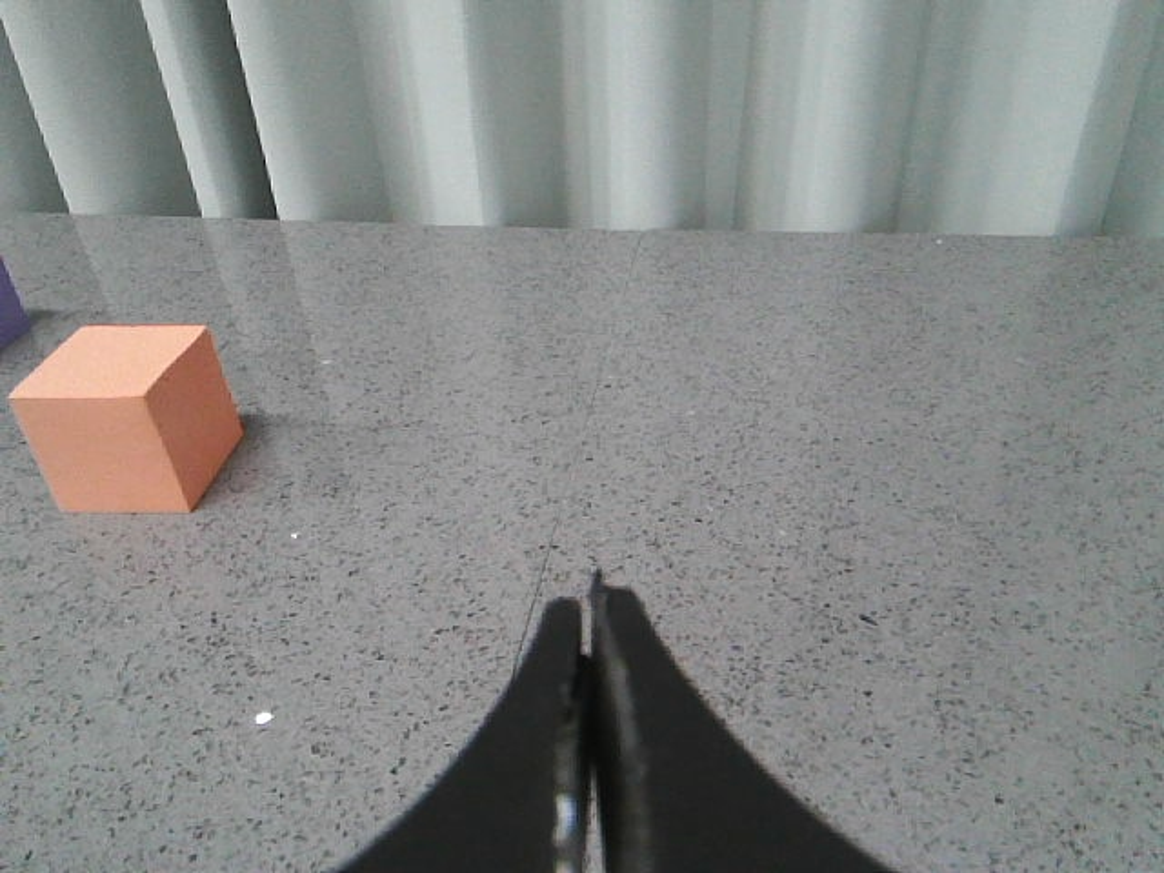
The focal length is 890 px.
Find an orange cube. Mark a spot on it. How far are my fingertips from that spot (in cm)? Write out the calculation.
Where the fingertips would meet: at (599, 661), depth ~ 11.7 cm
Orange cube: at (128, 417), depth ~ 36.8 cm
Ahead = object depth - fingertip depth = 36.8 - 11.7 = 25.1 cm
Right of the fingertips ~ -18.6 cm
Down from the fingertips ~ -3.1 cm
Total distance = sqrt(ahead**2 + right**2 + down**2) = sqrt(25.1**2 + (-18.6)**2 + (-3.1)**2) = 31.4 cm
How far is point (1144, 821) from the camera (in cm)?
26.1
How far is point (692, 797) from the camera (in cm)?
7.0
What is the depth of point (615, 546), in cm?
36.4
